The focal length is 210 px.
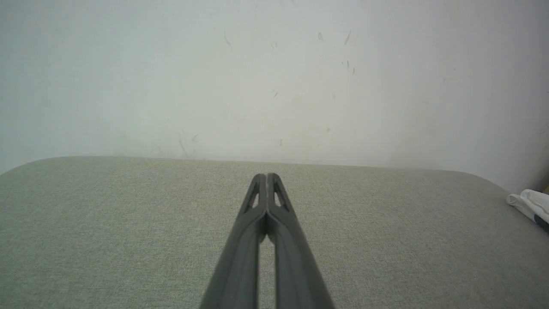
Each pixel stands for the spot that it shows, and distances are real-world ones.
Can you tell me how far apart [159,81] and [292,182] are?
376mm

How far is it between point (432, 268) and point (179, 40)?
1.868ft

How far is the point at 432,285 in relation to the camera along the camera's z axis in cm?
22.1

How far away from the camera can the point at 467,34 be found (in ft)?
1.588

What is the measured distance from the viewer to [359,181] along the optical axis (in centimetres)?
40.6

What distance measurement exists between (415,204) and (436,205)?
4.2 cm

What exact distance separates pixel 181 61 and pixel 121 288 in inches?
16.78

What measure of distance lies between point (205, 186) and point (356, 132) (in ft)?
1.410

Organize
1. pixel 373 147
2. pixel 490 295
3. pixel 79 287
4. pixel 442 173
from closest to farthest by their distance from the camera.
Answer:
pixel 79 287 < pixel 490 295 < pixel 442 173 < pixel 373 147

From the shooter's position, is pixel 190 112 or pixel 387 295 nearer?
pixel 387 295

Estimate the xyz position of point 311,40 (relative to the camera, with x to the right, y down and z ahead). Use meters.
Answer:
(0.083, -0.241, 0.465)

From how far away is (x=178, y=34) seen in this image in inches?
17.23

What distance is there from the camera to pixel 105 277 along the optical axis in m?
0.196

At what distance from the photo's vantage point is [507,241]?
29.5 cm

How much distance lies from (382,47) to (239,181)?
442 millimetres

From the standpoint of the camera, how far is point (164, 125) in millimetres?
529

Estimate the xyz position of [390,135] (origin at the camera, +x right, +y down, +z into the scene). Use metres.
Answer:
(0.333, -0.041, 0.599)

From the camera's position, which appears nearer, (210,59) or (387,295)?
(387,295)

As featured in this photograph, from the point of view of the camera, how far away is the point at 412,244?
10.57 inches

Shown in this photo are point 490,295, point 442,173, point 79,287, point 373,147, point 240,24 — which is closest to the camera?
point 79,287

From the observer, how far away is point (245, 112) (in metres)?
0.530

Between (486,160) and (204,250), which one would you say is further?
(486,160)

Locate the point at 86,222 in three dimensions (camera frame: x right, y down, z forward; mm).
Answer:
(-228, 88, 252)
